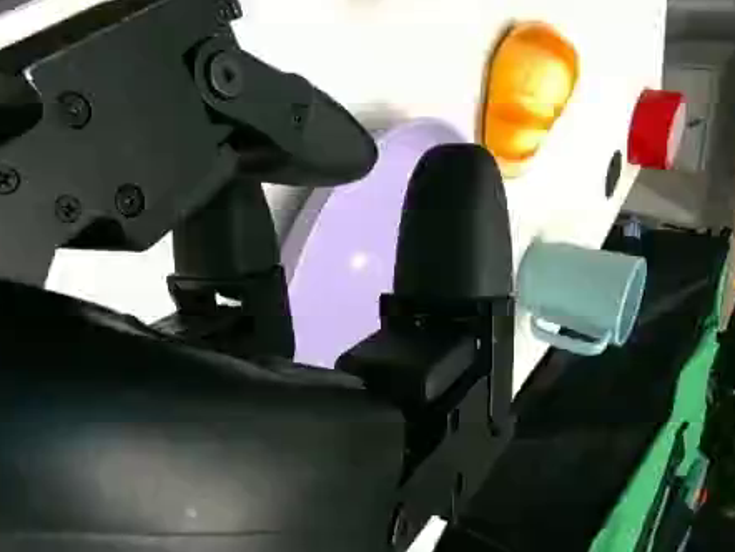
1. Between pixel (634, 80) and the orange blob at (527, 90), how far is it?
Roughly 39.5 centimeters in a straight line.
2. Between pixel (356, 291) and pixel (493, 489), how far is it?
Roughly 65.0 centimeters in a straight line.
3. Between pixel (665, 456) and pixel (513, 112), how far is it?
Roughly 83.4 centimeters in a straight line.
